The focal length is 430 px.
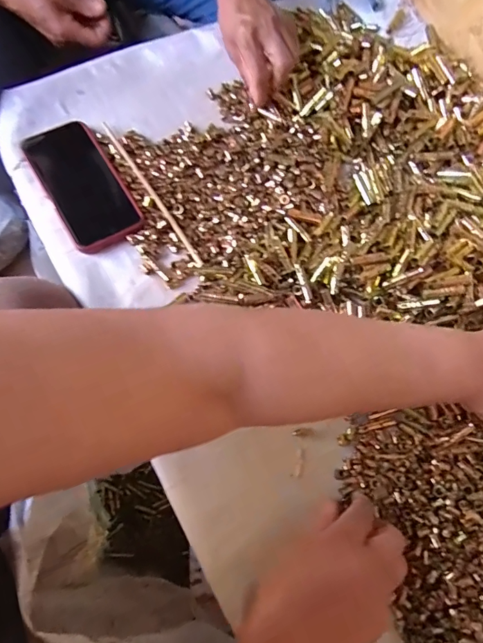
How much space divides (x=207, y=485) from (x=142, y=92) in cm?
45.0

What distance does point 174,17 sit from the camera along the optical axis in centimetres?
66.4

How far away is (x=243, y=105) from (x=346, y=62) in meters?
0.13

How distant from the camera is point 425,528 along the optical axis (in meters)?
0.38

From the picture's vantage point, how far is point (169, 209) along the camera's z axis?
0.47 m

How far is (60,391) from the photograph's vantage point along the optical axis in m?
0.22

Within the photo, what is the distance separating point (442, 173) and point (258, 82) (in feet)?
0.77

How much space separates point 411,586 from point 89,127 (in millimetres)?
572

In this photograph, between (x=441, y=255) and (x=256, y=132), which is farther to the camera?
(x=256, y=132)

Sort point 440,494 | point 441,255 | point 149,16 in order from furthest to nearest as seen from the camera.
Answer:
point 149,16
point 441,255
point 440,494

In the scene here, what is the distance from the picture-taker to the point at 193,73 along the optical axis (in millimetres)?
535

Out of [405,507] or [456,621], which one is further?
[405,507]

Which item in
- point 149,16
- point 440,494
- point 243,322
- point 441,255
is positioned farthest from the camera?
point 149,16

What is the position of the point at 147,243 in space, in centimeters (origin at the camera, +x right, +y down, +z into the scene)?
(-10.1, -8.4, 46.3)

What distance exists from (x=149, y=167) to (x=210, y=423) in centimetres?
33.7

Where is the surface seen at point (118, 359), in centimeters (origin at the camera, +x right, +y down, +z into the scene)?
(-6.7, 2.1, 23.6)

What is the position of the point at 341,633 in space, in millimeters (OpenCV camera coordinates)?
(70, 220, 304)

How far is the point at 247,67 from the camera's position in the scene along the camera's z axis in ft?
1.63

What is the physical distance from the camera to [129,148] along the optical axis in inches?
19.56

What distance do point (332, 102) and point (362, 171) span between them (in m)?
0.09

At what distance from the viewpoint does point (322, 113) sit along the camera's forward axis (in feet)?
1.68

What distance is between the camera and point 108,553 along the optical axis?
685 millimetres
